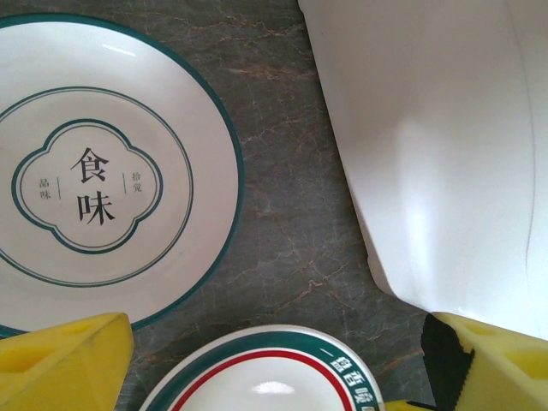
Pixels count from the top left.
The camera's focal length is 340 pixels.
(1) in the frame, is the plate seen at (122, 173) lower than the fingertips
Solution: No.
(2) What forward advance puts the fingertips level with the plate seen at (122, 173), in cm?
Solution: 12.1 centimeters.
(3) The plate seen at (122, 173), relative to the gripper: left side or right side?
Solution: Left.
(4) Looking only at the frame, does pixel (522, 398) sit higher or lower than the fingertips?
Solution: Lower.
